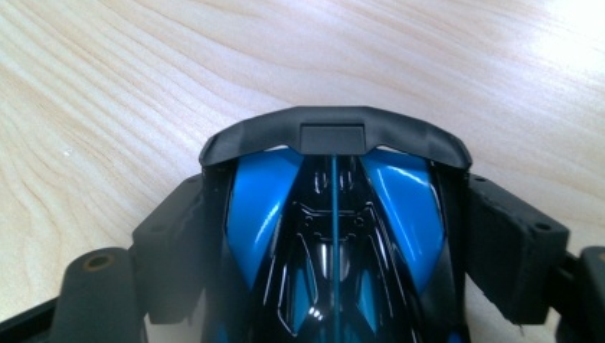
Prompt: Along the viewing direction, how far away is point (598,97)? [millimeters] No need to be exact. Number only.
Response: 120

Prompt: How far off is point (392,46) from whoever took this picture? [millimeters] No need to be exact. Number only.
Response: 134

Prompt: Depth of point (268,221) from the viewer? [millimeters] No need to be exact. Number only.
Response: 72

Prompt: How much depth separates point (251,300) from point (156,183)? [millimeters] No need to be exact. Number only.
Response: 47

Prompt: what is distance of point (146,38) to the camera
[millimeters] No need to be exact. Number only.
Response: 143

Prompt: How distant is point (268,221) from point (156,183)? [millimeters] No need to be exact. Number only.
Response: 63

